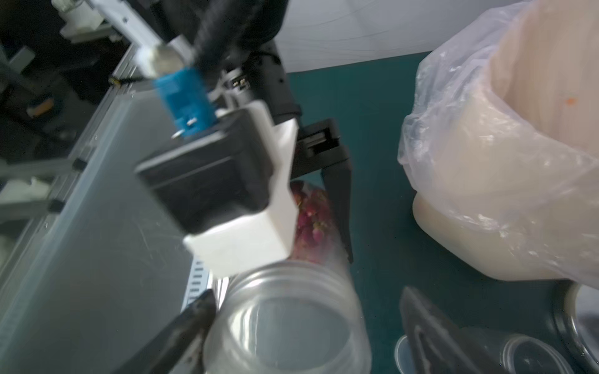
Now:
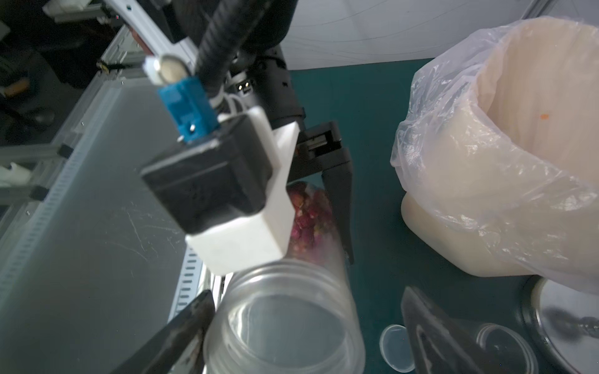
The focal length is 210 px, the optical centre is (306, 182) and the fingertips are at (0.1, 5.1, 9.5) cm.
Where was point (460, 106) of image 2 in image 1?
[471, 93]
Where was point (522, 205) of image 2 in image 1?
[551, 201]
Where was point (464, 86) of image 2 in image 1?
[474, 70]
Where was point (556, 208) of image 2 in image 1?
[592, 204]
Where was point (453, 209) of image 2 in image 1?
[469, 208]
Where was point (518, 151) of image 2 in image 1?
[542, 139]
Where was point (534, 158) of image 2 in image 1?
[563, 145]
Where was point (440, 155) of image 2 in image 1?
[451, 149]
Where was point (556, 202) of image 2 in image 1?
[591, 196]
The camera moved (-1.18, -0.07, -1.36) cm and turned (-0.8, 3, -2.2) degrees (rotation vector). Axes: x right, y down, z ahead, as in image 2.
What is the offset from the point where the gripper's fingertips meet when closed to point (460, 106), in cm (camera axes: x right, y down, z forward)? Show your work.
Same point in image 1: (471, 93)
Lens distortion: small
Corrected for the turn = (471, 93) rotated by (0.8, -3, 2.2) degrees = (458, 99)
Shift in y = 99 - 106 = -7 px, too small to triangulate
Depth ≈ 18.9 cm
Right of the camera ≈ 13.8 cm
Down from the camera ≈ -6.3 cm
Offset = (right, down, depth) - fingertips = (13.8, -6.3, 18.9) - (0.1, 5.1, 9.5) = (13.7, -11.4, 9.4) cm
Is that point where the fingertips would close? no
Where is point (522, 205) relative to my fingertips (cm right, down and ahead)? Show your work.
Same point in image 1: (551, 201)
Lens distortion: small
Corrected for the turn = (551, 201) rotated by (0.8, -3, 2.2) degrees = (525, 206)
Shift in x = 525 - 522 = 3 px, too small to triangulate
Depth ≈ 17.0 cm
Right of the camera = (x - centre x) · depth / focal length = (522 - 306) · 17.0 / 210 = 17.5 cm
Down from the camera = (y - centre y) · depth / focal length = (205 - 182) · 17.0 / 210 = 1.9 cm
Offset = (right, down, depth) - fingertips = (17.5, 1.9, 17.0) - (0.1, 5.1, 9.5) = (17.4, -3.2, 7.5) cm
Is that point where the fingertips would close? no
